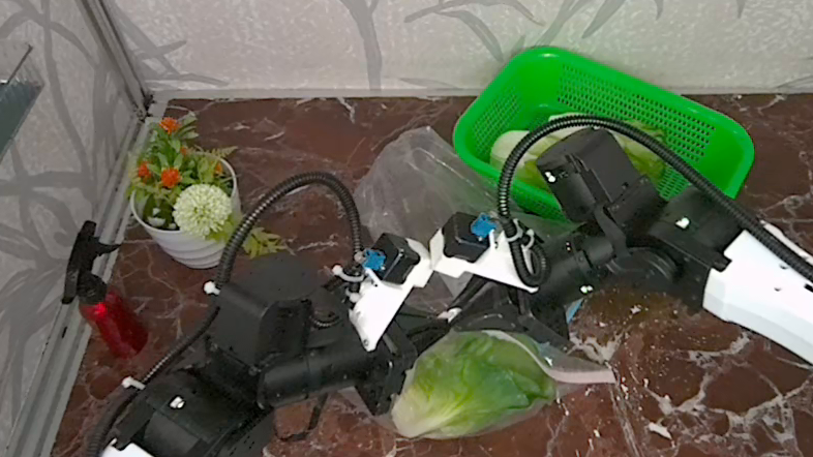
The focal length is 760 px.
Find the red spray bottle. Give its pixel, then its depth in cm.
(122, 332), 91.6 cm
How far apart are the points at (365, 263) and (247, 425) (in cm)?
14.4
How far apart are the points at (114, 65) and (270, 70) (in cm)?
23.0
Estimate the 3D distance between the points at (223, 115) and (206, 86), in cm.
8.1
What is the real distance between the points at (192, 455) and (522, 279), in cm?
27.2
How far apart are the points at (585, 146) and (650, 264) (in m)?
0.10
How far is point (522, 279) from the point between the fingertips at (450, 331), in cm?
12.7
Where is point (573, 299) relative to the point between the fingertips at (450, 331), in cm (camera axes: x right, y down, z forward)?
10.6, -4.1, -6.4
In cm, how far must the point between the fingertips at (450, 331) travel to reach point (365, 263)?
15.1
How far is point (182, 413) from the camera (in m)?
0.53
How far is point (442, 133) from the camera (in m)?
1.05
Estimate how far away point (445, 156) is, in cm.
104.5
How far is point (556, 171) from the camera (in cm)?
60.3
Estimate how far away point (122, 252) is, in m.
1.04
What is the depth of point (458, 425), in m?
0.80
